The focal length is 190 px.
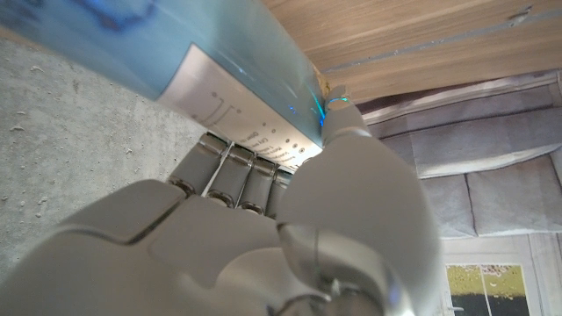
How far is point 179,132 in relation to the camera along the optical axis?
1.716 feet

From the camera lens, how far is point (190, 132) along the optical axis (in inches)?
21.99

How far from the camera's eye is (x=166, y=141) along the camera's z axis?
0.49 metres

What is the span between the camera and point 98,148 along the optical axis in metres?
0.36

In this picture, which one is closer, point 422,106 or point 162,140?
point 162,140

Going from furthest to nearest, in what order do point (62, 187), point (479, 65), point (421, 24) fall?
1. point (479, 65)
2. point (62, 187)
3. point (421, 24)

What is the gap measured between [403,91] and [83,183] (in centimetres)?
75.3

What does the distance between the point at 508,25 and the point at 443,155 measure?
29.5 centimetres

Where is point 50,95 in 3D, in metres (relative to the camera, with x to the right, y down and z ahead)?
(-0.369, -0.101, 0.310)

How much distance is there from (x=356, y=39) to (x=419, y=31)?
0.09 metres

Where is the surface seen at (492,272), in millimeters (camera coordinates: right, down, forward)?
(516, 247, 480)

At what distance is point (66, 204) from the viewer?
0.31 m

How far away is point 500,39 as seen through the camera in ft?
1.08

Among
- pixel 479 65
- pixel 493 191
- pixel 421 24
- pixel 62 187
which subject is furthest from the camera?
pixel 493 191

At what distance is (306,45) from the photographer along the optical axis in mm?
319

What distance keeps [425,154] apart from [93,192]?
757mm

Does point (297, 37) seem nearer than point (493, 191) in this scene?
Yes

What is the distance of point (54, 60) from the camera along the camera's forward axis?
31.3cm

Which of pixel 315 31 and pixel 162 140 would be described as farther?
pixel 162 140

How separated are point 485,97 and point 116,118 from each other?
0.86m

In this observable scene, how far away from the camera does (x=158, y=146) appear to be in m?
0.47

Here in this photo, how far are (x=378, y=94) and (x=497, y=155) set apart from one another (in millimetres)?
317

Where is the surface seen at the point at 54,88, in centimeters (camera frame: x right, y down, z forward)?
(-36.7, -11.3, 31.4)
